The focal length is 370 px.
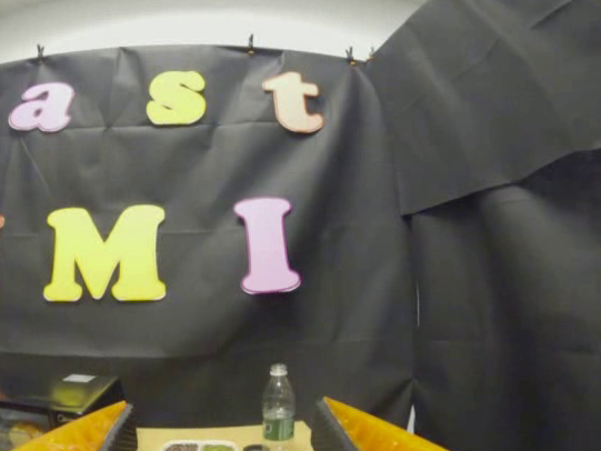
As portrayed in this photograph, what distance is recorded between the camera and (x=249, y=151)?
1.113m

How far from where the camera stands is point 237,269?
0.976 metres

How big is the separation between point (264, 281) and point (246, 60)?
38.23 inches

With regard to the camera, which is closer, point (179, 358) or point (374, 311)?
point (179, 358)

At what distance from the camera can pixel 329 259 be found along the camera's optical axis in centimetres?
108.6

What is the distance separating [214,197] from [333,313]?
529 mm

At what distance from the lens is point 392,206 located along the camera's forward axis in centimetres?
118.7

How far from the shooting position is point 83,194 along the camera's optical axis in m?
0.924

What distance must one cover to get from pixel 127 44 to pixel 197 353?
1385mm

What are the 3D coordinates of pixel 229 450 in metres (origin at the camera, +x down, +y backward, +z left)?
(0.510, -0.574, 0.119)

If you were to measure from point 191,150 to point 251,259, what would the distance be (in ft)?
1.441

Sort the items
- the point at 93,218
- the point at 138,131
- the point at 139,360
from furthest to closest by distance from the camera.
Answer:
the point at 138,131, the point at 93,218, the point at 139,360

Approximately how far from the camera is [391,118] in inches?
49.67

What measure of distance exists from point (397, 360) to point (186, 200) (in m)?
0.854

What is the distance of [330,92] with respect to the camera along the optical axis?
1305 mm

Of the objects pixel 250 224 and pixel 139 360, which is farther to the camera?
pixel 250 224

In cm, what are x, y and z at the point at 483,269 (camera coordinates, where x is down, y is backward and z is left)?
(11.0, -84.2, -48.7)

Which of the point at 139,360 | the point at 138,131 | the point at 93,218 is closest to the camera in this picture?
the point at 139,360

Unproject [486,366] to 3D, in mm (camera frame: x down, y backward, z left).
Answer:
(377, -766, -503)

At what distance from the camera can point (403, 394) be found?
3.281ft

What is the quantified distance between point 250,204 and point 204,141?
11.41 inches

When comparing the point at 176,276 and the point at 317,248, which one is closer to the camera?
the point at 176,276

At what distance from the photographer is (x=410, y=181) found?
1159 millimetres
